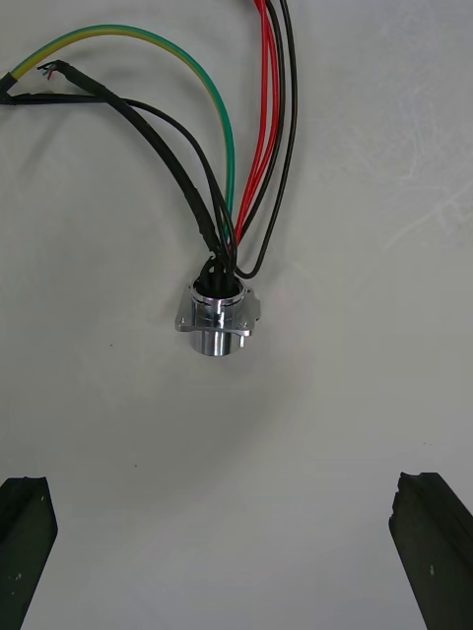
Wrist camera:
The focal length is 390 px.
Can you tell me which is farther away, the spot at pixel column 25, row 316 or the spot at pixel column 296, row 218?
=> spot at pixel column 25, row 316
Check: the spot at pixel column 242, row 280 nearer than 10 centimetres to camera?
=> no
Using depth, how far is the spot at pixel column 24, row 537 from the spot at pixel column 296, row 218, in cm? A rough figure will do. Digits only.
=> 15
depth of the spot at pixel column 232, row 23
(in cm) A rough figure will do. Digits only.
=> 16
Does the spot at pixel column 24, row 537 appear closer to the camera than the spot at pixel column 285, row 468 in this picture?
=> yes
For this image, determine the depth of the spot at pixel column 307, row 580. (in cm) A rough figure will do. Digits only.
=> 21
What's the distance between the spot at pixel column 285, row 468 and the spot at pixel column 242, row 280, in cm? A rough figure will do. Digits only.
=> 10
